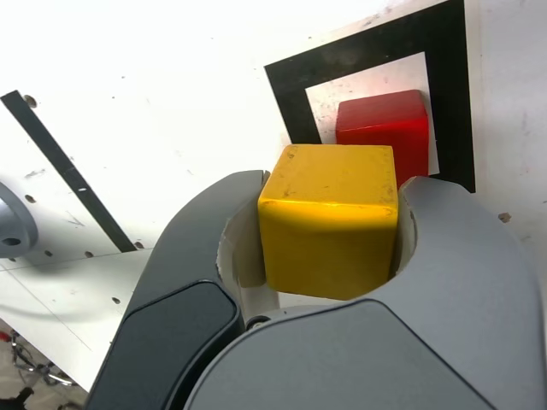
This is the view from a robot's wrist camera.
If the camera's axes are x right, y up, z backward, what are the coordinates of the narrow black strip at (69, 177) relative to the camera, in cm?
[-16.1, 2.3, -26.4]
